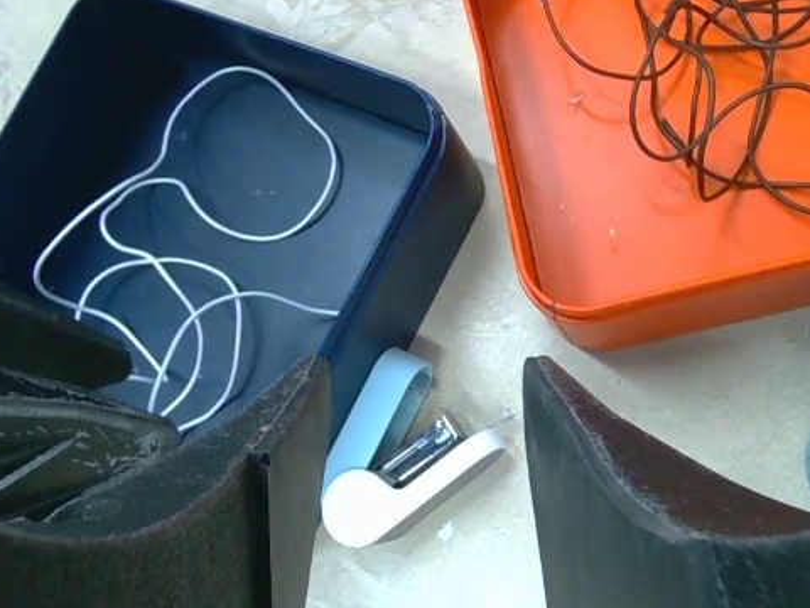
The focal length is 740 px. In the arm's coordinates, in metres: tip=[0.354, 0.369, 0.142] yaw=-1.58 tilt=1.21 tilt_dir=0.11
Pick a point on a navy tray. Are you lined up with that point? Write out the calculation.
Navy tray: pixel (137, 46)
Where the gripper would land, going straight down: (535, 435)
Error right in the picture ≈ -0.173 m
Error up in the picture ≈ 0.179 m
Picture right, in the arm's axes = (cos(yaw), sin(yaw)) = (cos(-1.58), sin(-1.58)) = (-0.009, -1.000)
Picture up, in the arm's axes = (-sin(yaw), cos(yaw)) = (1.000, -0.009)
Move = error right × picture right + error up × picture up = -0.173 × (-0.009, -1.000) + 0.179 × (1.000, -0.009) = (0.181, 0.171) m
Target = tip + move = (0.354, 0.369) + (0.181, 0.171) = (0.535, 0.540) m
Distance to move = √(0.181² + 0.171²) = 0.249 m
Lined up (within 0.02 m)? 0.249 ≥ 0.02, so no
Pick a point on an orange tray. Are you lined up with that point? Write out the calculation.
Orange tray: pixel (648, 266)
Where the gripper would land, going straight down: (535, 435)
Error right in the picture ≈ 0.044 m
Error up in the picture ≈ 0.058 m
Picture right, in the arm's axes = (cos(yaw), sin(yaw)) = (cos(-1.58), sin(-1.58)) = (-0.009, -1.000)
Picture up, in the arm's axes = (-sin(yaw), cos(yaw)) = (1.000, -0.009)
Move = error right × picture right + error up × picture up = 0.044 × (-0.009, -1.000) + 0.058 × (1.000, -0.009) = (0.058, -0.045) m
Target = tip + move = (0.354, 0.369) + (0.058, -0.045) = (0.412, 0.324) m
Distance to move = √(0.058² + (-0.045)²) = 0.073 m
Lined up (within 0.02 m)? 0.073 ≥ 0.02, so no
